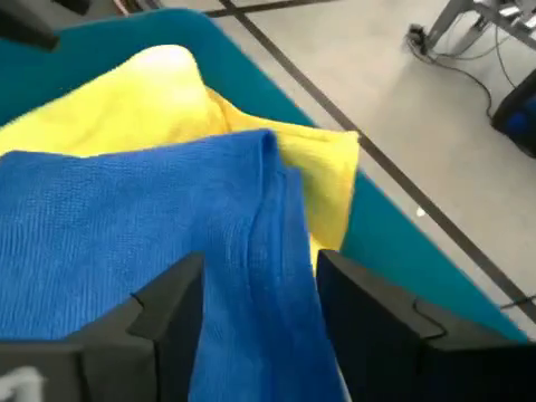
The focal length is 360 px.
Prompt: If only the right half of the picture were kept, would the part of the pale yellow towel seen at (124, 102) be cropped out? Answer in JSON.
Response: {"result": "yes"}

Prompt: The pale yellow towel seen at (124, 102) would end up on which side, left or right, if the picture were turned through 180°? Answer in JSON.
Response: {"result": "right"}

